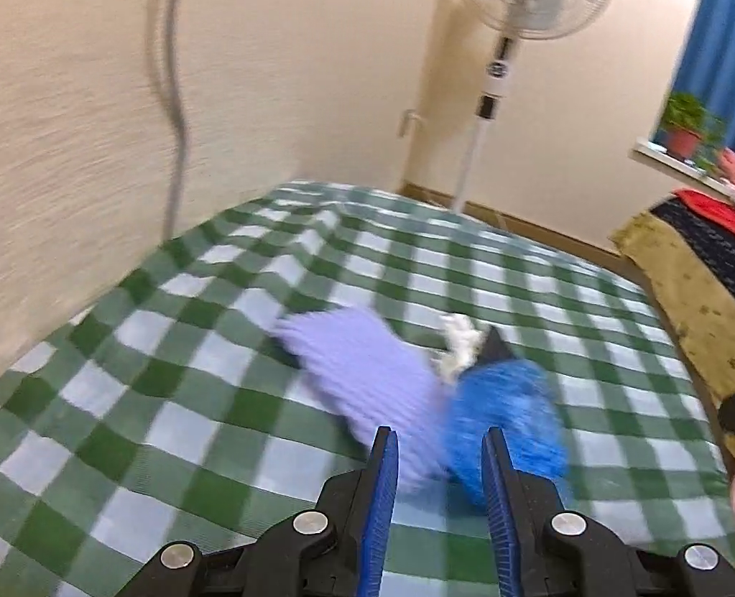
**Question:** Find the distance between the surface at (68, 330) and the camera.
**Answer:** The surface at (68, 330) lies at roughly 227 millimetres from the camera.

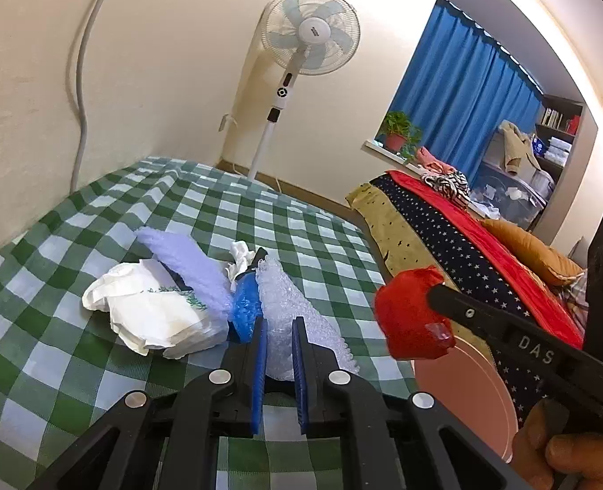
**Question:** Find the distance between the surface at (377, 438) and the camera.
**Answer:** The surface at (377, 438) lies at roughly 49 millimetres from the camera.

